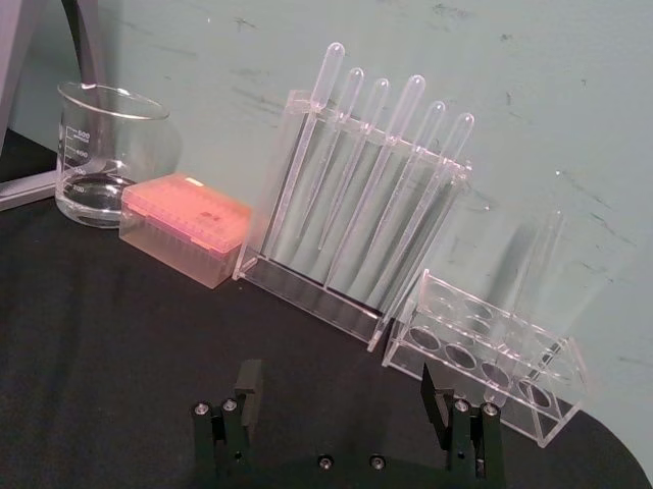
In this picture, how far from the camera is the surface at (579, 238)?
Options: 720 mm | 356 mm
356 mm

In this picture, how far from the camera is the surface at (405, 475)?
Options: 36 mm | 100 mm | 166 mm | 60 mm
100 mm

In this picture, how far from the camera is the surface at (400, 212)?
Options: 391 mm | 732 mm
391 mm

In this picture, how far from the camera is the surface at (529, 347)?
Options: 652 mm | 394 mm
394 mm

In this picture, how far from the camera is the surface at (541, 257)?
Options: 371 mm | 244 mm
371 mm

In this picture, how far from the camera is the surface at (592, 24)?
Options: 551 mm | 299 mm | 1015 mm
299 mm

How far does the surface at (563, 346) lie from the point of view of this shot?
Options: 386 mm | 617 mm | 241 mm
386 mm

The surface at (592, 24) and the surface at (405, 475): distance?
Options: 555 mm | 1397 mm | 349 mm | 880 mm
349 mm

